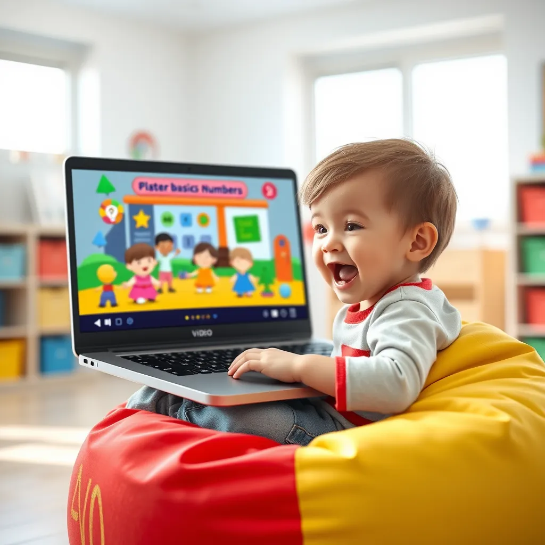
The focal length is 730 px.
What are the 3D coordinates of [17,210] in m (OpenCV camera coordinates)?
(-1.76, -0.43, 5.02)

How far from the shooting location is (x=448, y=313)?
1.17 m

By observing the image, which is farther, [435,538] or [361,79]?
[361,79]

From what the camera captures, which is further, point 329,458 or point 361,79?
point 361,79

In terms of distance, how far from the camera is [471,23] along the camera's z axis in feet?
16.4

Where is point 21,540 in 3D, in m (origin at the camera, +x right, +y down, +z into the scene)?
(-0.59, 0.63, 1.70)

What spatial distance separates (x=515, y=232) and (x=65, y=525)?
128 inches

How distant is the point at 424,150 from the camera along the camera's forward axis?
120 cm

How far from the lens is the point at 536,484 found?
986 millimetres

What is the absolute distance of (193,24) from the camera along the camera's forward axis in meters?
5.83

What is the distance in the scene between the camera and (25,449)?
8.98 ft

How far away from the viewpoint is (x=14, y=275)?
15.1 feet

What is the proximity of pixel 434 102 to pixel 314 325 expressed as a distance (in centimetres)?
189

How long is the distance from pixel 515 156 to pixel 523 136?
13 cm

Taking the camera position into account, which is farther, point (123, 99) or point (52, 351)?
point (123, 99)

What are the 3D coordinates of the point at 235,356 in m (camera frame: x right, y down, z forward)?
(-0.07, 0.15, 1.33)

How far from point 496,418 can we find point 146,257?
0.81 meters

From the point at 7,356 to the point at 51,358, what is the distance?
1.02 feet

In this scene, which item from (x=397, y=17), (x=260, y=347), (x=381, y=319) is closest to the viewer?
(x=381, y=319)

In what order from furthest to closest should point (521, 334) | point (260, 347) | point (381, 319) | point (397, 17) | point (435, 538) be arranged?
point (397, 17) → point (521, 334) → point (260, 347) → point (381, 319) → point (435, 538)

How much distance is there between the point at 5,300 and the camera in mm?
4836

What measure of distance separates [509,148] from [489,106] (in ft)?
1.84

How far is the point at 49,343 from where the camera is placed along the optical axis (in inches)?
186
